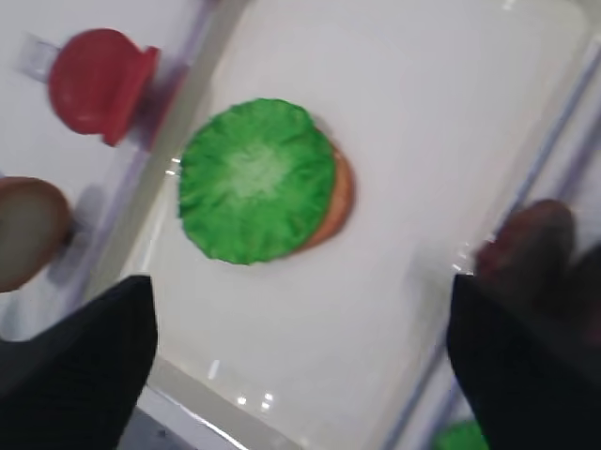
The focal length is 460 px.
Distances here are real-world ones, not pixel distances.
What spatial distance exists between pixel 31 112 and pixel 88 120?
0.135 meters

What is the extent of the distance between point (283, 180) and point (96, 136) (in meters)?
0.190

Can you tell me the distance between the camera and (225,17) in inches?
14.07

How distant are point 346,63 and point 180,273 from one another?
0.674 feet

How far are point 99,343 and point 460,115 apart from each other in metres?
0.275

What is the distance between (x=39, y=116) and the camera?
1.381 feet

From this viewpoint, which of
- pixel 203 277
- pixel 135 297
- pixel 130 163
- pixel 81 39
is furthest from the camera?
pixel 130 163

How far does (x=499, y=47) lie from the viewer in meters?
0.303

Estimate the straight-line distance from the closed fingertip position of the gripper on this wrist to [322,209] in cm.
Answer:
18.7

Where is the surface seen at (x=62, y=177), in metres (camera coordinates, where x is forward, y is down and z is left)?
(0.407, -0.029, 0.212)

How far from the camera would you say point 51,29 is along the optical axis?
42.5 centimetres

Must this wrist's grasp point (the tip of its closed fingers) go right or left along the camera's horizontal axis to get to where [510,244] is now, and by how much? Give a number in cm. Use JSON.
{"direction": "right", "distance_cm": 9.5}

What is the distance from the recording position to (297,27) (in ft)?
1.146

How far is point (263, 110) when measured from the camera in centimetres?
32.4

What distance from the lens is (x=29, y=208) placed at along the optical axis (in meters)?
0.347

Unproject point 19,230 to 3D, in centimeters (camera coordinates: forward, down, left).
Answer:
(34.6, 1.5, 21.2)

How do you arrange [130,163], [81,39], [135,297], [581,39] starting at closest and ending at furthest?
[135,297] < [581,39] < [81,39] < [130,163]

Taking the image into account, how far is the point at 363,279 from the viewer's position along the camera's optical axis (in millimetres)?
319

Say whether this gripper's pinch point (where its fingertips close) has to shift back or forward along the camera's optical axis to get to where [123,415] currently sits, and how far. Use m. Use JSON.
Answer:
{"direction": "back", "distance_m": 0.019}

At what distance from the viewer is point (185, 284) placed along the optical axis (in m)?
0.362

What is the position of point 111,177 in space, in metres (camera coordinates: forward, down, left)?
(0.391, -0.028, 0.163)

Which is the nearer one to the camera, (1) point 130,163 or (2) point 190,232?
(2) point 190,232

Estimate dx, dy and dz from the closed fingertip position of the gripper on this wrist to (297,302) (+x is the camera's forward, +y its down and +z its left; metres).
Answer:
(0.211, 0.042, 0.004)

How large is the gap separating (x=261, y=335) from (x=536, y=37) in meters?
0.276

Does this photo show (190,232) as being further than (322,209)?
Yes

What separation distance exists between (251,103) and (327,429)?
0.776 feet

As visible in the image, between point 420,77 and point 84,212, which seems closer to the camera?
point 420,77
